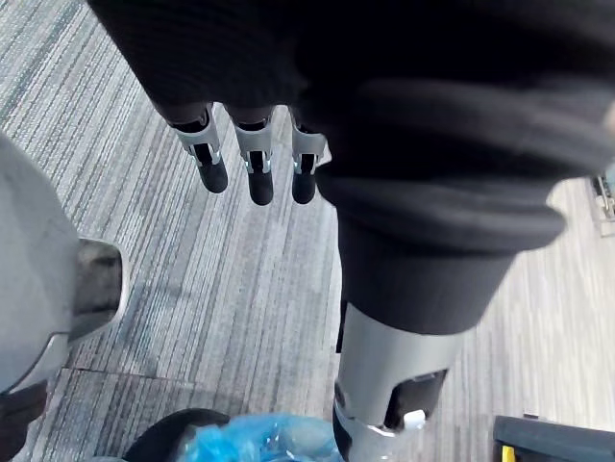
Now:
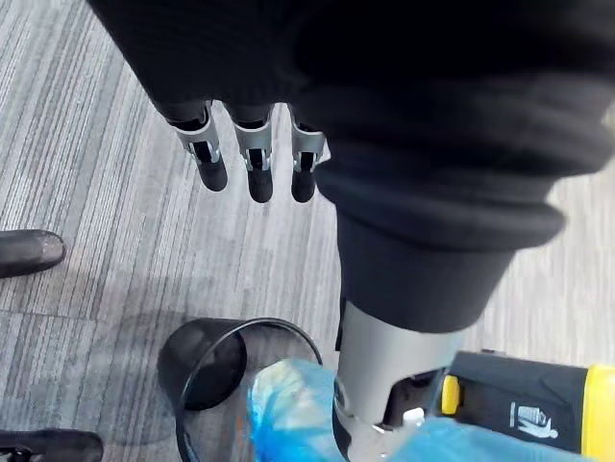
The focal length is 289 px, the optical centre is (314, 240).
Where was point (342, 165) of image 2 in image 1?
on the gripper
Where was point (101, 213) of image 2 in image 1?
[209, 256]
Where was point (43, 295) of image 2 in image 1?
[143, 352]
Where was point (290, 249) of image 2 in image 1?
hidden
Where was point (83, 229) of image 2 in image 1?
[191, 274]
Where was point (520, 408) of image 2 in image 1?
out of view
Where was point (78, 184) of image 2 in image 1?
[190, 224]
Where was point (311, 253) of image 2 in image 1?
hidden
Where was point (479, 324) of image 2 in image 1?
[518, 387]
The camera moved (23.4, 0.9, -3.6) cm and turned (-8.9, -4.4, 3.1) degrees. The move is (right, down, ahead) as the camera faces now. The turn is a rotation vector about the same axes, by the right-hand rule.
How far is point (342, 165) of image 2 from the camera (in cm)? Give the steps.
Match in image 1: it moves with the camera, so can't triangulate
Depth ≈ 6.1 cm
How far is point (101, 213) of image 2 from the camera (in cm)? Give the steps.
Match in image 1: (209, 256)
Lens distortion: small
Corrected for the turn = (209, 256) rotated by (8.9, 4.4, -3.1) degrees = (233, 216)
Shift in x = 233 − 101 = 132 px
Pixels from centre = 233 − 314 = -81 px
Depth = (focal length × move right − pixels from centre × move ahead) / shift = (289 × 23.4 − (-81) × (-3.6)) / 132 = (6762.6 − 291.6) / 132 = 6471 / 132 = 49.0 cm
